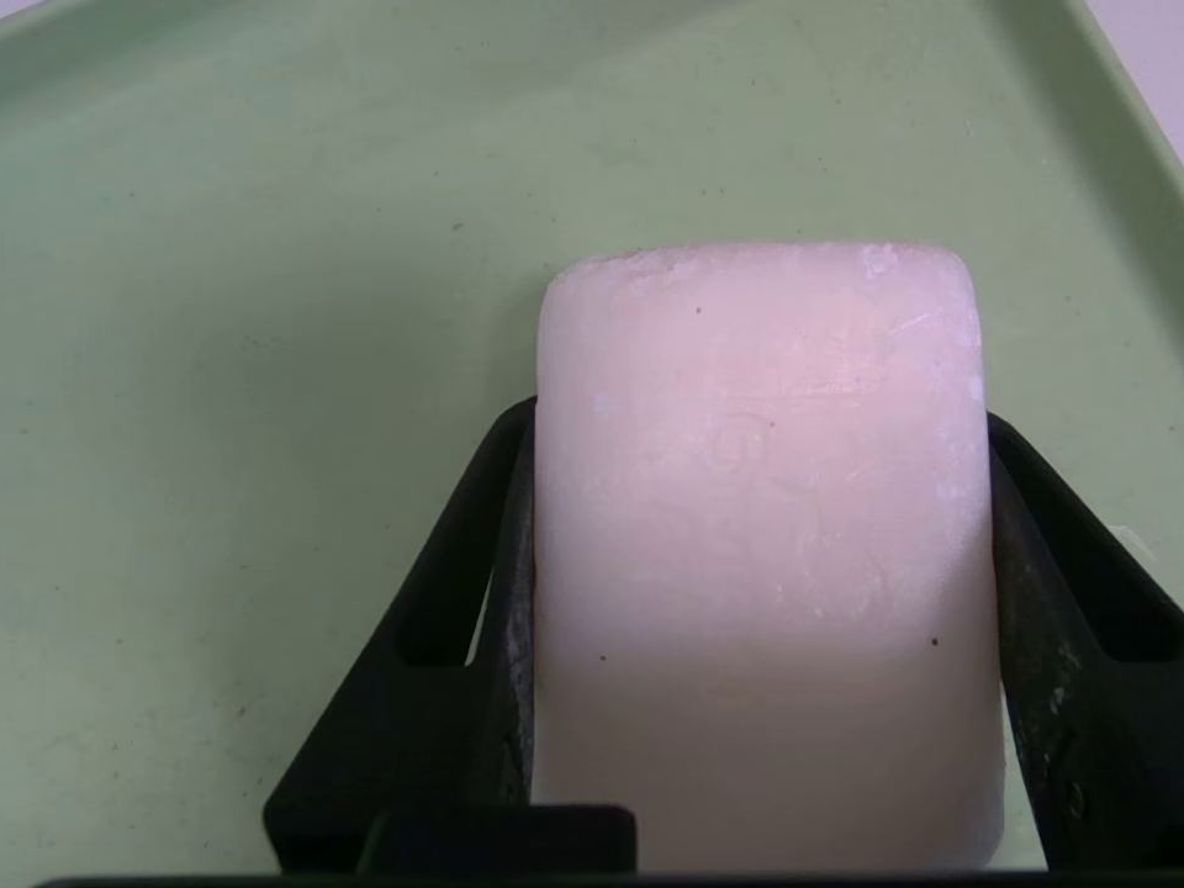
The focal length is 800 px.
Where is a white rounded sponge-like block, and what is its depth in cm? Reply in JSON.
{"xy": [766, 661], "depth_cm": 10.0}
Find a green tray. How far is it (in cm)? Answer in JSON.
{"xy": [250, 201], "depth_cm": 13.1}
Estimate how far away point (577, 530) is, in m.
0.104
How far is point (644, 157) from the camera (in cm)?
13.1
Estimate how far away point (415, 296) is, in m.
0.129
